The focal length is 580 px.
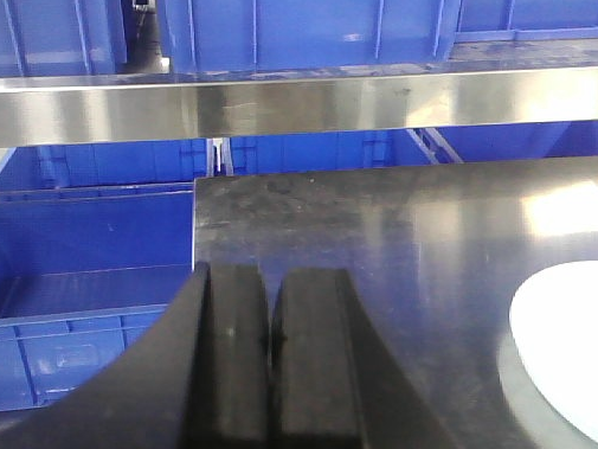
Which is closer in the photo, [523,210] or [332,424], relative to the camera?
[332,424]

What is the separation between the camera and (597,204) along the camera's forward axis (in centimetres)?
58.1

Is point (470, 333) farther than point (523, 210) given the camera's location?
No

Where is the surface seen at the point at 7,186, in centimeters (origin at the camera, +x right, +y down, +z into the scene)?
(-59.2, -7.6, 115.7)

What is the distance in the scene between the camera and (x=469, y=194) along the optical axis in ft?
1.94

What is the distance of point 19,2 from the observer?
21.32 inches

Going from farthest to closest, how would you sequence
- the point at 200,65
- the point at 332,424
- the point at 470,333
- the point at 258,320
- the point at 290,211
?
the point at 200,65
the point at 290,211
the point at 470,333
the point at 258,320
the point at 332,424

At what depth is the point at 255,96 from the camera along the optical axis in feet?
1.88

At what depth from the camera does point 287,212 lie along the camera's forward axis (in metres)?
0.56

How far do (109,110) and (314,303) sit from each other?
0.51 meters

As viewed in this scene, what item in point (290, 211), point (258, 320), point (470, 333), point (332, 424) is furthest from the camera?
point (290, 211)

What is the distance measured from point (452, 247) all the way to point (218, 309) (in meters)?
0.44

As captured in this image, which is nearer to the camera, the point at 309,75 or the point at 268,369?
the point at 268,369

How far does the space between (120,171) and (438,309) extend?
1116 mm

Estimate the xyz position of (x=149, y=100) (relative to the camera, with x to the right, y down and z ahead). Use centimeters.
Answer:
(-14.6, -12.2, 56.1)

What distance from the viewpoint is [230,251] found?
503 mm

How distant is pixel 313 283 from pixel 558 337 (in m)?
0.37

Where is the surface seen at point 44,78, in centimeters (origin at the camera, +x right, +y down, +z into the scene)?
(-25.8, -14.8, 57.3)

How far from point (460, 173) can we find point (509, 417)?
12.10 inches

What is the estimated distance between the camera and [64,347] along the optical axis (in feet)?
2.68

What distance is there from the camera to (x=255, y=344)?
0.317 feet

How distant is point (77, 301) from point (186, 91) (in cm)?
66.5

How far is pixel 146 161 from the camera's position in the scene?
4.611ft
